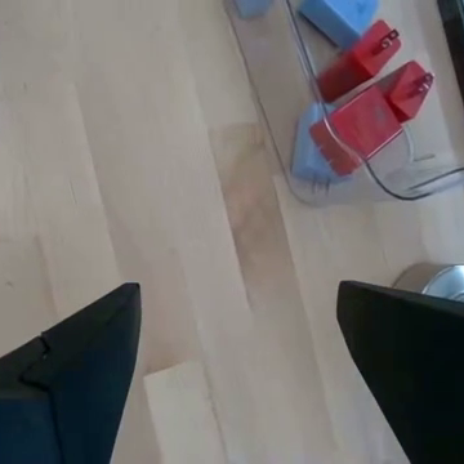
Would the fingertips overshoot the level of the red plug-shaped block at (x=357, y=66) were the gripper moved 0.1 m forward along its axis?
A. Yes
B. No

B. No

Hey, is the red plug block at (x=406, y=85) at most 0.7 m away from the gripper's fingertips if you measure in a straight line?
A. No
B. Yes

B. Yes

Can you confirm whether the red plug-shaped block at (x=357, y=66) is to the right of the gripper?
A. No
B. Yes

B. Yes

